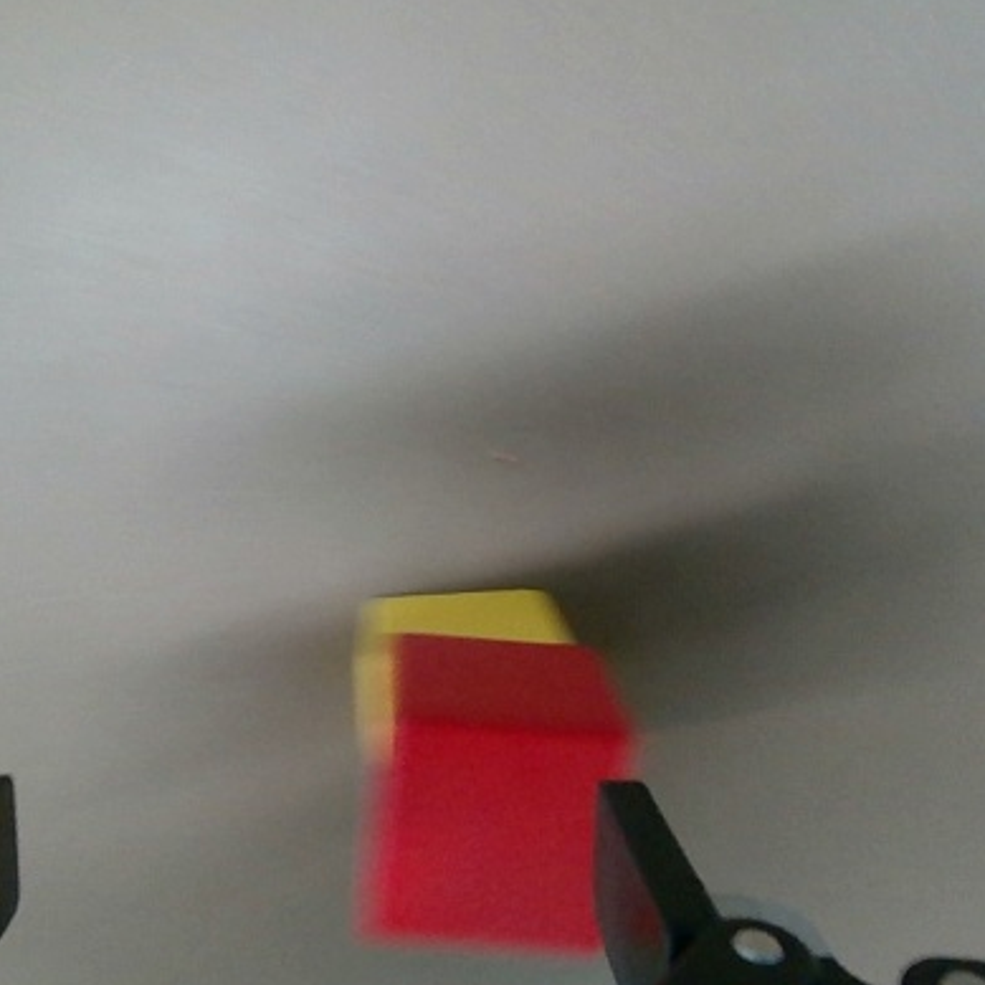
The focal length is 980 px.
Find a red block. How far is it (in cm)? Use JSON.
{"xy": [510, 730], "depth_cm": 19.6}
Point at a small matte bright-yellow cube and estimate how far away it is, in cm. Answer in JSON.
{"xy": [522, 616], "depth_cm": 27.1}
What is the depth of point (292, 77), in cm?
26.6
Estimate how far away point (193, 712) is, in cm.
29.1
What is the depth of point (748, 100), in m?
0.264
